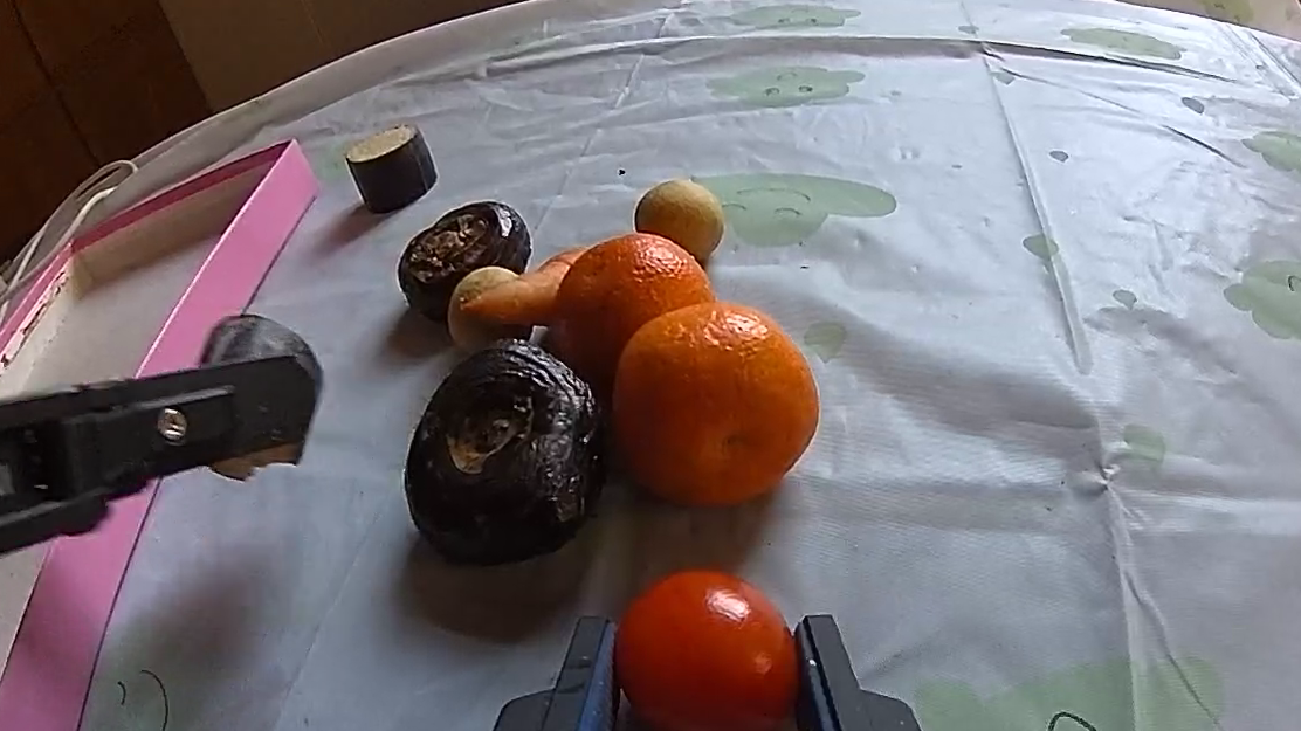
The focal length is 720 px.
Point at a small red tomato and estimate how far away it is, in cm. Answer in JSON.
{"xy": [706, 660], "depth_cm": 10.6}
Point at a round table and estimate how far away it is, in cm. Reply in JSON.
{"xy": [1236, 453], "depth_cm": 13.7}
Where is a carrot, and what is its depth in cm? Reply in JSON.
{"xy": [522, 301], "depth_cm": 16.9}
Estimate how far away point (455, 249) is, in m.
0.20
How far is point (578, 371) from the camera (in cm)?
16.6
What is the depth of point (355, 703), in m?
0.13
